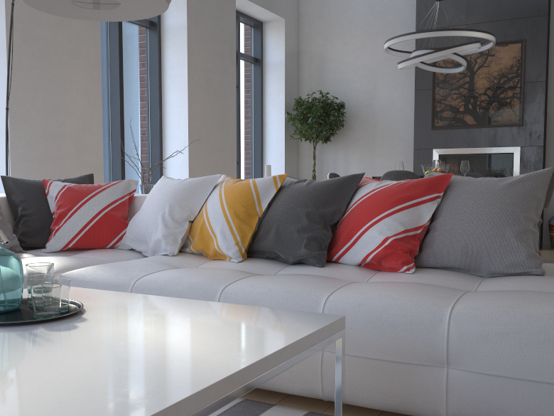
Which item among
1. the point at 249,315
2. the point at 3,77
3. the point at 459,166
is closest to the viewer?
the point at 249,315

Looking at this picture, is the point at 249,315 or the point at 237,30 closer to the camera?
the point at 249,315

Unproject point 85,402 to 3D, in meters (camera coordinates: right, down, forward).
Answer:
(-0.31, 0.31, 0.99)

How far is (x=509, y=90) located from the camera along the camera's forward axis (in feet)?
24.6

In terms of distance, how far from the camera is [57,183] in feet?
11.5

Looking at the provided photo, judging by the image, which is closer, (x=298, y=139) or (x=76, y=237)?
(x=76, y=237)

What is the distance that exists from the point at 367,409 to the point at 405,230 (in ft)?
2.50

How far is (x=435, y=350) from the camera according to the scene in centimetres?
192

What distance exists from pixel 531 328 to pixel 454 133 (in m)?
6.31

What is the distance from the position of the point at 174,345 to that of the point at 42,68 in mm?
4155

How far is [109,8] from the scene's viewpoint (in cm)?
265

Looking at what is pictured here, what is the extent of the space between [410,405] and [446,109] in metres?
6.36

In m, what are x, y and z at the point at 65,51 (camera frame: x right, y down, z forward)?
(-1.72, -1.27, 5.13)

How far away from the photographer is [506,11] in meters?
7.51

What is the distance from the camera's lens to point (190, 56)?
6.70 meters

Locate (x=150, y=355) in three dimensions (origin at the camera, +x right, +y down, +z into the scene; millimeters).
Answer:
(-256, 300, 1260)

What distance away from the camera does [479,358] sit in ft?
6.11

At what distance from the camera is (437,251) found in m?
2.59

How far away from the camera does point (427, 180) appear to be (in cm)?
269

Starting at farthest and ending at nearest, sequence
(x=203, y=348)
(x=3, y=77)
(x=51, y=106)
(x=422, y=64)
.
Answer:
(x=422, y=64), (x=51, y=106), (x=3, y=77), (x=203, y=348)

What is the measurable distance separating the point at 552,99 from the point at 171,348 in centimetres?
735

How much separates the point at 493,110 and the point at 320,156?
2.43 m

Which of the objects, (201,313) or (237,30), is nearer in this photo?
(201,313)
